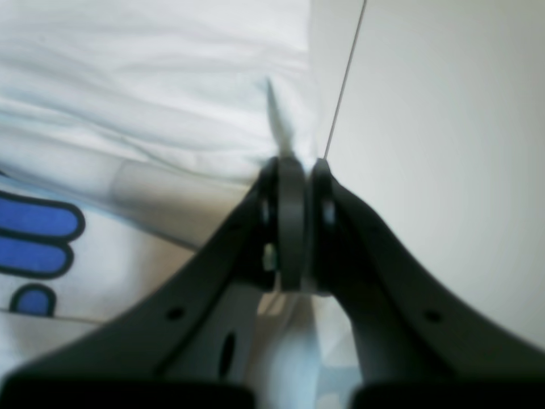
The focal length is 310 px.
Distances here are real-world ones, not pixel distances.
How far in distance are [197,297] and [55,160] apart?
113 mm

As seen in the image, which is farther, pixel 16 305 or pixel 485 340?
pixel 16 305

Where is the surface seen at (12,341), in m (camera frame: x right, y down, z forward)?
(-0.119, 0.063, 0.154)

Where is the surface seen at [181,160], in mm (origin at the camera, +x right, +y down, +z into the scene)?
(-40, -20, 143)

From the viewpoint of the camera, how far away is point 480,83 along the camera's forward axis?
186mm

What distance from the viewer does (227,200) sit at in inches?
5.63

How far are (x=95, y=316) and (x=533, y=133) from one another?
277 mm

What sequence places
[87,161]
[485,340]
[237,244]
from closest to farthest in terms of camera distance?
[485,340] < [237,244] < [87,161]

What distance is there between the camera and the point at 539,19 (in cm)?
19.4

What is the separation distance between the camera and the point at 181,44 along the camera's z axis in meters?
0.148

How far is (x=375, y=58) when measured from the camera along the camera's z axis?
7.08 inches

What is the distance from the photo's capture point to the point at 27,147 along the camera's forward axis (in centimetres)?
14.0

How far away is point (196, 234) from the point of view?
0.477 ft

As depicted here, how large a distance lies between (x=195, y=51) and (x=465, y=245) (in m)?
0.183

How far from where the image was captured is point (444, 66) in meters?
0.184

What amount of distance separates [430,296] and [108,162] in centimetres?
13.6

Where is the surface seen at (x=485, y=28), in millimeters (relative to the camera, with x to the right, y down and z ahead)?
(139, -115, 189)

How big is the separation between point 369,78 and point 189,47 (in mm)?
100

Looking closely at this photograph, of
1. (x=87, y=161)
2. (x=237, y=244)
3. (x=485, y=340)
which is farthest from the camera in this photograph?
(x=87, y=161)

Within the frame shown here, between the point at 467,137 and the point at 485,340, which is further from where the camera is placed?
the point at 467,137

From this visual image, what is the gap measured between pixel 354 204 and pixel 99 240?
0.423 ft

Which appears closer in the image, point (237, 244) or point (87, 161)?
point (237, 244)

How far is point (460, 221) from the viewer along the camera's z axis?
17.9cm
